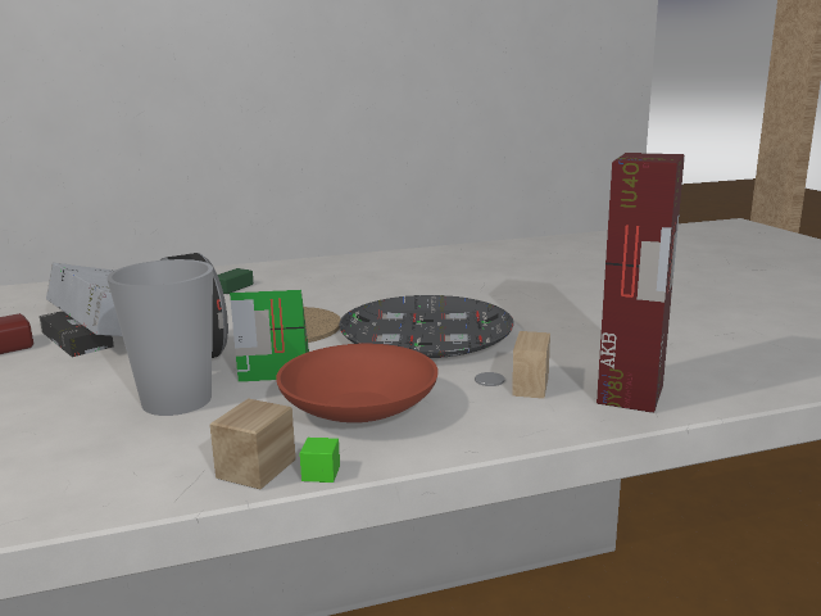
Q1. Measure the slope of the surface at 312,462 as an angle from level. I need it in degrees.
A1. Around 90°.

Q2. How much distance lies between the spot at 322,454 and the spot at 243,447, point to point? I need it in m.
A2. Around 0.044 meters.

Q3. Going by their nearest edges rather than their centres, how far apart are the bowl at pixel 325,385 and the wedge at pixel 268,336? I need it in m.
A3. Around 0.016 meters.

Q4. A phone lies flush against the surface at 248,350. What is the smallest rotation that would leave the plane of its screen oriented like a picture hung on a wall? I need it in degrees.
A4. Around 0°.

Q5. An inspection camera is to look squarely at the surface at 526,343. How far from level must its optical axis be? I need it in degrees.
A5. Around 90°.

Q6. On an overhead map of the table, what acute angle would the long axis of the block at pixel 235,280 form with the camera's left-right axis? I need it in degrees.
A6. Around 60°.

